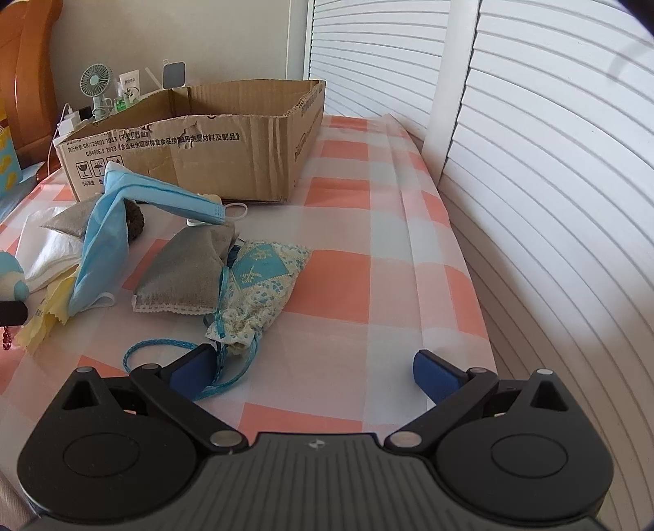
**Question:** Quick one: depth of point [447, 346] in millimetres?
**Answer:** 161

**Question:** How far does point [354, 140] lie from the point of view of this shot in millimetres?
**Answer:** 369

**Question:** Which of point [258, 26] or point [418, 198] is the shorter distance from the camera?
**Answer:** point [418, 198]

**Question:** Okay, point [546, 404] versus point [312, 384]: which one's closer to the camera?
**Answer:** point [546, 404]

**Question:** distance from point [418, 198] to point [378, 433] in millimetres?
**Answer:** 218

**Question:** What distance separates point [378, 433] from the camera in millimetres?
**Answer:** 126

